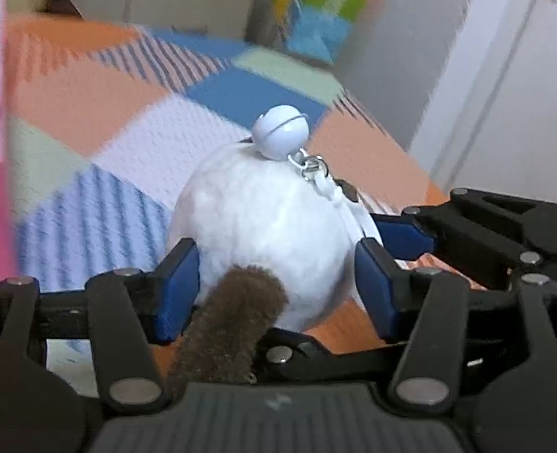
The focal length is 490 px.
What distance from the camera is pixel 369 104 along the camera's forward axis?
894 millimetres

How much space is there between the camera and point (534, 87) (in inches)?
32.91

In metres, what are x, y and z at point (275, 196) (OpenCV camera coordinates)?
(-0.001, -0.009, 0.154)

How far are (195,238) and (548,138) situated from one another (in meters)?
1.055

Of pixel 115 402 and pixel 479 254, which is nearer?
pixel 115 402

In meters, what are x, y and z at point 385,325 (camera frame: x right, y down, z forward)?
(0.026, 0.025, 0.116)

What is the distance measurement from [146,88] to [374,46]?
563 mm

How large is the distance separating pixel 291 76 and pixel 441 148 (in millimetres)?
428

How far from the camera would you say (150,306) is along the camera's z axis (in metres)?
0.110

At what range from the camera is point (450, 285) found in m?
0.104

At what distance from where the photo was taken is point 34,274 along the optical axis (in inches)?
10.05

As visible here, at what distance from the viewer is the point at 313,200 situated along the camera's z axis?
0.158 metres

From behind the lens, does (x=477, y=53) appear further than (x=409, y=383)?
Yes

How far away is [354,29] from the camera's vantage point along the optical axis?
888mm

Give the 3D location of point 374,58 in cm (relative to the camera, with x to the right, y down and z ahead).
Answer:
(18.0, -30.5, 85.6)

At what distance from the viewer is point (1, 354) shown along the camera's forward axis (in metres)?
0.066

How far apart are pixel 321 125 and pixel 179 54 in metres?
0.184

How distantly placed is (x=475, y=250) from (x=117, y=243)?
0.210 meters

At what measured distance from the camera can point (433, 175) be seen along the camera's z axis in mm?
907

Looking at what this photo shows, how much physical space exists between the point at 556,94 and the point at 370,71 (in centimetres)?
40.9

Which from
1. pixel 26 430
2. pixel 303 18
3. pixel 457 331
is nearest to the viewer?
pixel 26 430

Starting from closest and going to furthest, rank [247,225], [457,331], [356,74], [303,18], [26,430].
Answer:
[26,430] < [457,331] < [247,225] < [303,18] < [356,74]
